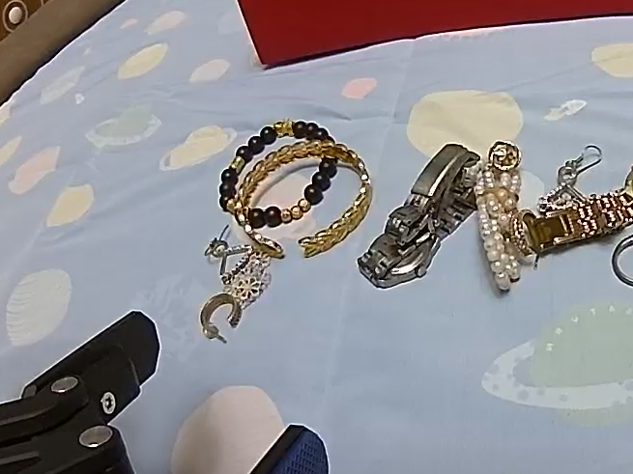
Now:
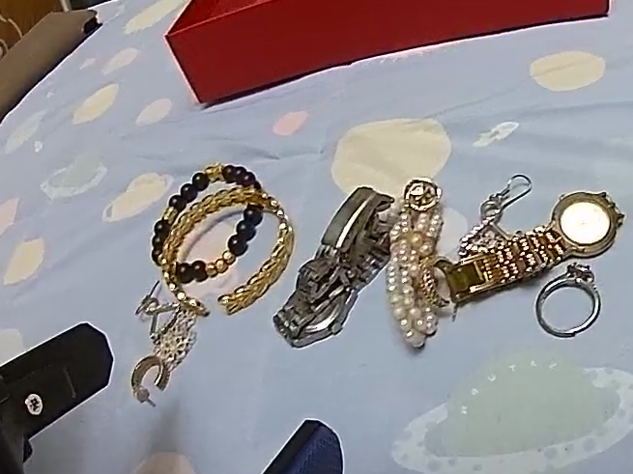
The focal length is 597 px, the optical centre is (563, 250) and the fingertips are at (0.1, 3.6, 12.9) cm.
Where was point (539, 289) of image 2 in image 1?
[615, 244]
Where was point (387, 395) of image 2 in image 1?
[472, 333]
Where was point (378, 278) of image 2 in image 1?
[462, 228]
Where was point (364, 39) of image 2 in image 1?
[428, 16]
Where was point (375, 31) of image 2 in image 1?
[439, 10]
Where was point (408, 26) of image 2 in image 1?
[470, 8]
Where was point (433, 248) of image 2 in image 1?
[515, 204]
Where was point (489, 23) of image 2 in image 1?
[548, 11]
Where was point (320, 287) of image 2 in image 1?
[410, 232]
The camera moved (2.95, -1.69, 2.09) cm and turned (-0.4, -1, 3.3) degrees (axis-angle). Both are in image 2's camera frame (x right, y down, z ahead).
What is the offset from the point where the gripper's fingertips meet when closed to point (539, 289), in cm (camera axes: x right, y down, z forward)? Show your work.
Same point in image 1: (615, 244)
Lens distortion: small
Without the rotation = (615, 244) rotated by (0.4, 1, -3.3) degrees = (625, 237)
Disparity in x = 625 - 539 = 86 px
Pixels from centre = 625 - 563 = 62 px
Depth = (focal length * move right - pixels from centre * move ahead) / disparity = (597 * 2.95 - 62 * 2.09) / 86 = (1761.15 - 129.58) / 86 = 1631.57 / 86 = 19.0 cm
Right of the camera = (x - centre x) * depth / focal length = (539 - 563) * 19.0 / 597 = -0.8 cm
Down from the camera = (y - centre y) * depth / focal length = (289 - 250) * 19.0 / 597 = 1.2 cm
From the fingertips = (right, down, depth) - fingertips = (-0.8, 1.2, 19.0) - (0.1, 3.6, 12.9) = (-0.9, -2.4, 6.1) cm
Between the fingers? no
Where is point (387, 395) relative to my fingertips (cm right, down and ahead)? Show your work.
Same point in image 1: (472, 333)
Lens distortion: too large to triangulate
Depth ≈ 17.2 cm
Right of the camera ≈ -5.4 cm
Down from the camera ≈ 4.4 cm
From the fingertips = (right, down, depth) - fingertips = (-5.4, 4.4, 17.2) - (0.1, 3.6, 12.9) = (-5.5, 0.8, 4.3) cm
Between the fingers? no
